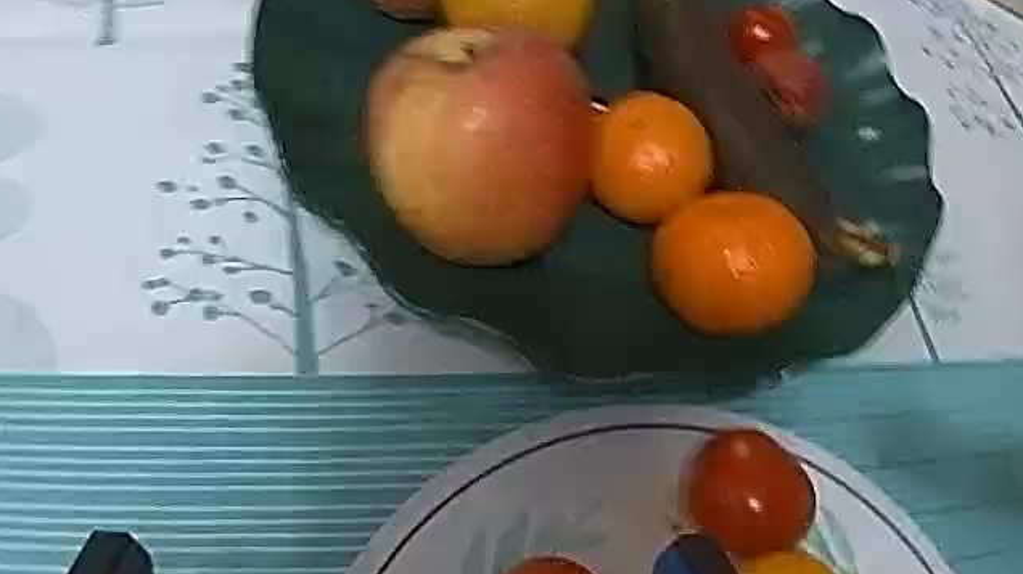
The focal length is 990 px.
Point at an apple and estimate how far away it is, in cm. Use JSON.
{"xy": [480, 116], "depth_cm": 25.1}
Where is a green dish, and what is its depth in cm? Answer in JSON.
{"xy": [578, 306], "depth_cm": 28.5}
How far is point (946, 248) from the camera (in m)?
0.326
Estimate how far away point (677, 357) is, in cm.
26.6
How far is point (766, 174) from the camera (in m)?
0.285
